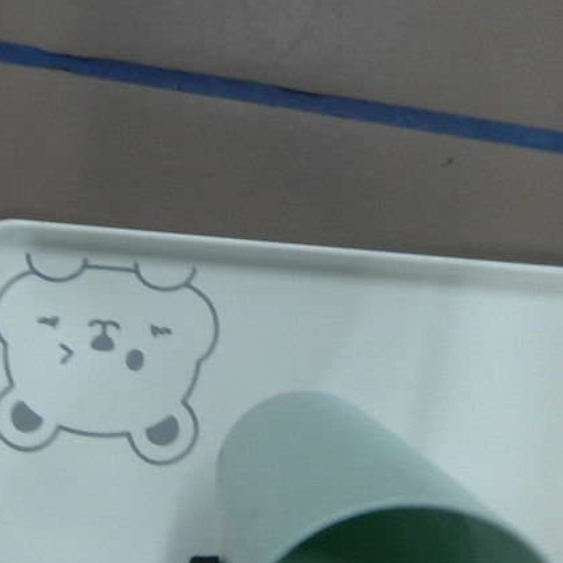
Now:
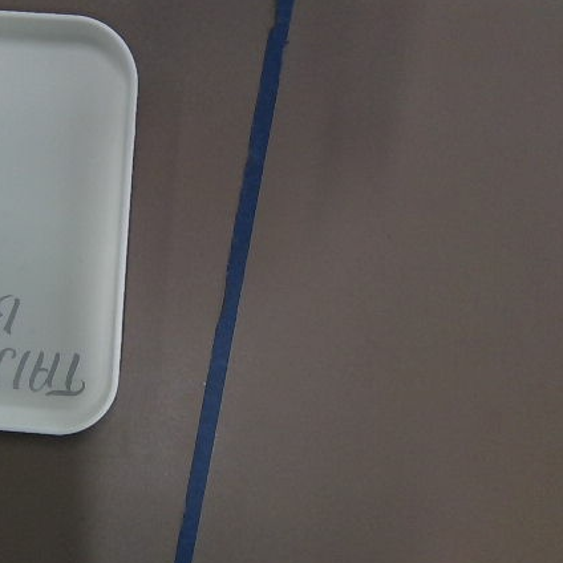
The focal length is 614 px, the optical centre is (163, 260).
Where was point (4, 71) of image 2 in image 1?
[467, 322]
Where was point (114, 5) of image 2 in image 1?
out of view
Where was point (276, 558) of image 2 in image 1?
out of view
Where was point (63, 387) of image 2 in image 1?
out of view
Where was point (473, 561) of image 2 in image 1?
out of view
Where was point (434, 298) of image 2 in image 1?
out of view
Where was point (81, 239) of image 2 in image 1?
[559, 526]
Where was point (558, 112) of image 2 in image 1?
out of view
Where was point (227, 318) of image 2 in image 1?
out of view
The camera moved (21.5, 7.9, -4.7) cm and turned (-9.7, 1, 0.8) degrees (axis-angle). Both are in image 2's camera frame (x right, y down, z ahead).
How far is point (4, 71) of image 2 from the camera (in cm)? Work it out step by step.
Match in image 1: (467, 322)
Lens distortion: small
Corrected for the turn = (467, 322) rotated by (9.7, -1, -0.8) degrees = (453, 214)
Parallax in x = 453 - 4 = 449 px
Pixels from centre = 453 - 163 = 290 px
Depth = (focal length * move right - pixels from centre * move ahead) / parallax = (614 * 21.5 - 290 * (-4.7)) / 449 = (13201 - (-1363)) / 449 = 14564 / 449 = 32.4 cm
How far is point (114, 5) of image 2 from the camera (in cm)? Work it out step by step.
Match in image 1: out of view, so can't triangulate
Estimated depth ≈ 32.2 cm
